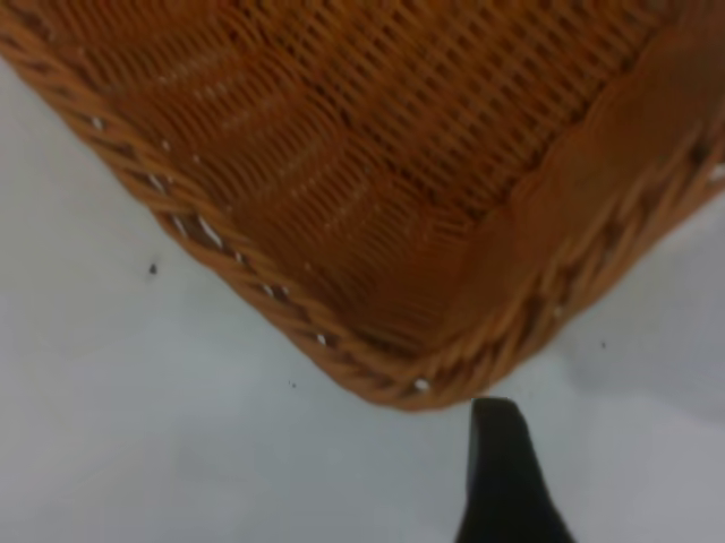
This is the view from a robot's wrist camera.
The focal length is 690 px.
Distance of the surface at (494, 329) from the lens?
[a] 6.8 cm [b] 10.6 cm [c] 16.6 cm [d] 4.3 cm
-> c
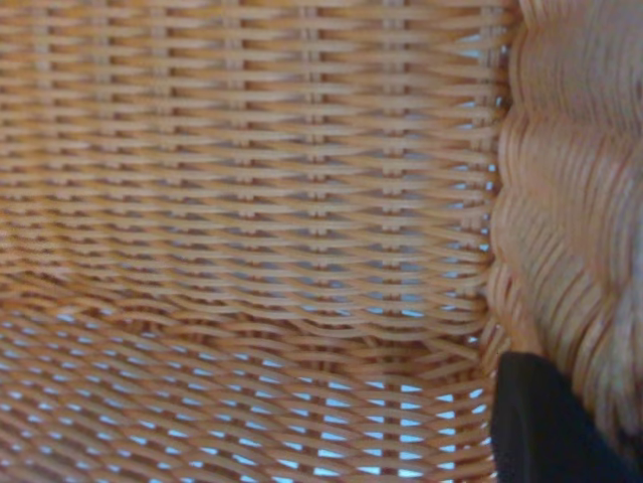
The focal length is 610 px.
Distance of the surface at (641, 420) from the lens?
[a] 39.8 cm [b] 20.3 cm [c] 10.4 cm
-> c
